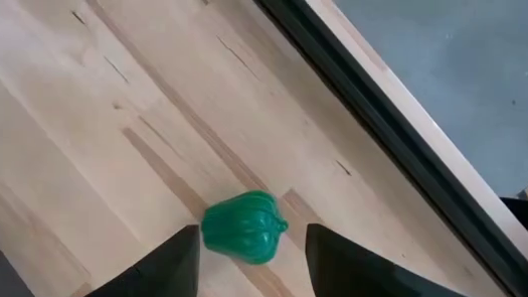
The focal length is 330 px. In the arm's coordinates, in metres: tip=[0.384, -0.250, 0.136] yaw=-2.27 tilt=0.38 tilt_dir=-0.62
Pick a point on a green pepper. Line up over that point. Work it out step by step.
Green pepper: pixel (243, 223)
Spot straight below the gripper: (248, 215)
Gap right in the picture ~ -0.003 m
Gap up in the picture ~ -0.005 m
Picture right, in the arm's axes = (cos(yaw), sin(yaw)) = (cos(-2.27), sin(-2.27)) = (-0.644, -0.765)
Picture up, in the arm's axes = (-sin(yaw), cos(yaw)) = (0.765, -0.644)
Move = gap right * picture right + gap up * picture up = -0.003 * (-0.644, -0.765) + (-0.005) * (0.765, -0.644) = (-0.002, 0.006) m
Goal = tip + move = (0.384, -0.250) + (-0.002, 0.006) = (0.382, -0.244) m
Length of the move = sqrt((-0.002)**2 + 0.006**2) = 0.006 m
Lined up before moving (within 0.02 m)? 0.006 < 0.02, so yes
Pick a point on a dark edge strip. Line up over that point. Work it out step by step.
Dark edge strip: pixel (339, 70)
Spot straight below the gripper: (248, 215)
Gap right in the picture ~ 0.065 m
Gap up in the picture ~ 0.100 m
Picture right, in the arm's axes = (cos(yaw), sin(yaw)) = (cos(-2.27), sin(-2.27)) = (-0.644, -0.765)
Picture up, in the arm's axes = (-sin(yaw), cos(yaw)) = (0.765, -0.644)
Move = gap right * picture right + gap up * picture up = 0.065 * (-0.644, -0.765) + 0.100 * (0.765, -0.644) = (0.035, -0.114) m
Goal = tip + move = (0.384, -0.250) + (0.035, -0.114) = (0.419, -0.364) m
Length of the move = sqrt(0.035**2 + (-0.114)**2) = 0.119 m
Lined up before moving (within 0.02 m)? 0.119 >= 0.02, so no
